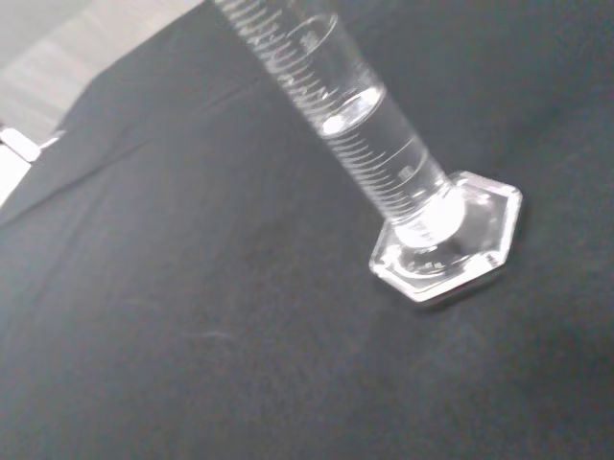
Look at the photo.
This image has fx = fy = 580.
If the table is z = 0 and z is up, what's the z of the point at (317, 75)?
91 millimeters.

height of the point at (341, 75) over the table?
86 millimeters.

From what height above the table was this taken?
161 millimeters.

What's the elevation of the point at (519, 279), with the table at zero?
0 millimeters.

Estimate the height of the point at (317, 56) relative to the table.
96 millimeters.

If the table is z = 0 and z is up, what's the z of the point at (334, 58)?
92 millimeters.

